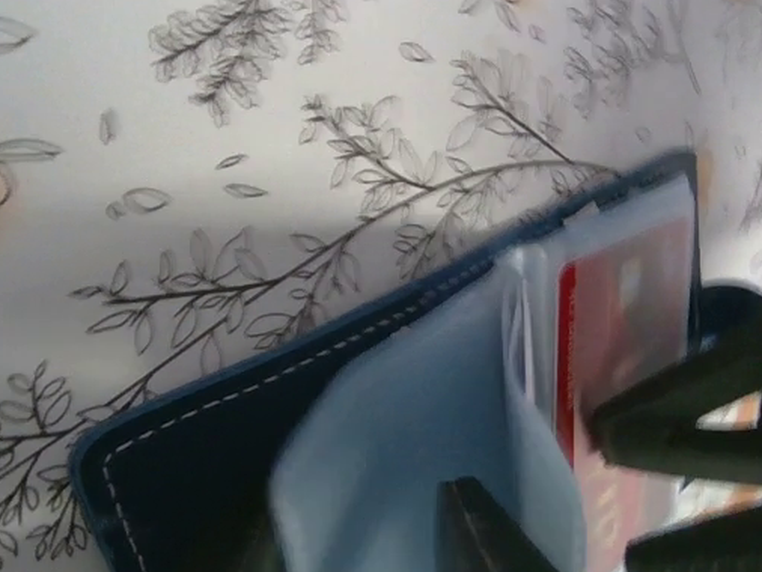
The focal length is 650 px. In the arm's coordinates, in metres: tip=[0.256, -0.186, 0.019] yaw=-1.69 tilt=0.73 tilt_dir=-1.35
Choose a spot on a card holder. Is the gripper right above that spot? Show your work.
Card holder: pixel (167, 462)
Spot straight below the gripper: (333, 489)
Gap right in the image ≈ -0.025 m
Gap up in the image ≈ 0.011 m
Image right, in the arm's axes = (cos(yaw), sin(yaw)) = (cos(-1.69), sin(-1.69)) = (-0.119, -0.993)
Image up, in the arm's axes = (-sin(yaw), cos(yaw)) = (0.993, -0.119)
Move = gap right * image right + gap up * image up = -0.025 * (-0.119, -0.993) + 0.011 * (0.993, -0.119) = (0.014, 0.024) m
Goal = tip + move = (0.256, -0.186) + (0.014, 0.024) = (0.270, -0.162) m
Length of the move = sqrt(0.014^2 + 0.024^2) = 0.028 m
Lined up (within 0.02 m)? 0.028 >= 0.02, so no
